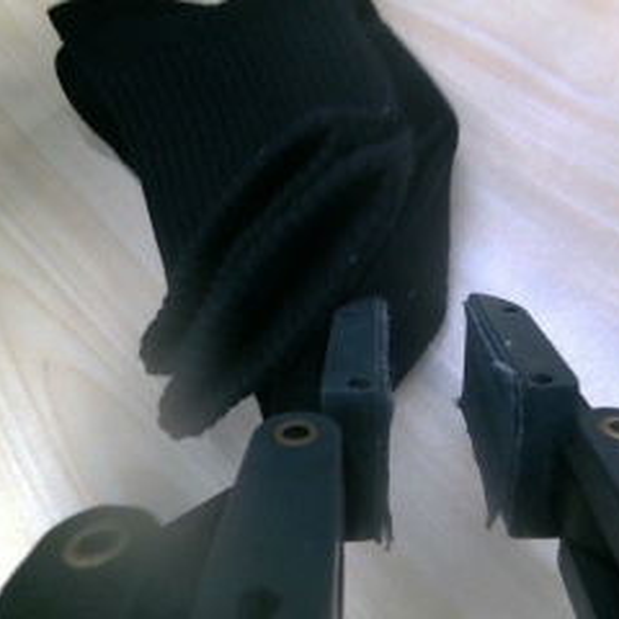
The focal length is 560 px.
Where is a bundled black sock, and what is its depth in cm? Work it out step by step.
Pixel: (238, 96)
Edges: (151, 212), (452, 122)
Size in the image = sqrt((452 - 151)^2 + (212 - 122)^2) = 314 px
Real size ≈ 8.2 cm
Distance = focal length * real size / size in the image = 560 * 8.2 / 314 = 14.6 cm
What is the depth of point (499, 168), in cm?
15.5
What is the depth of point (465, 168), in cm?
15.6
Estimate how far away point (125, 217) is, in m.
0.172
